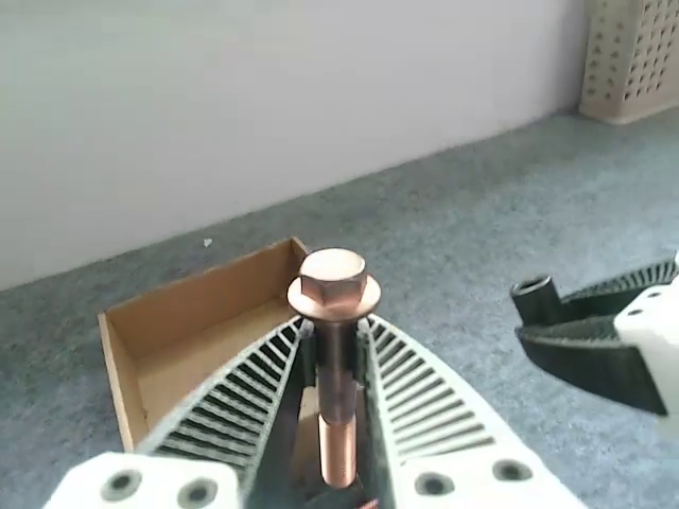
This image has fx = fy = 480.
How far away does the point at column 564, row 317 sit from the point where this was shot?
8.0 in
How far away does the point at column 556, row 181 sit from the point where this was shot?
19.7 in
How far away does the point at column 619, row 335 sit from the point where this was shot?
5.8 in
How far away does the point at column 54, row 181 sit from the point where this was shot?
16.4 in
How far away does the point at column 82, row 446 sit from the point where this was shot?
12.0 in
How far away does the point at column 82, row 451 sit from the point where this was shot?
11.9 in
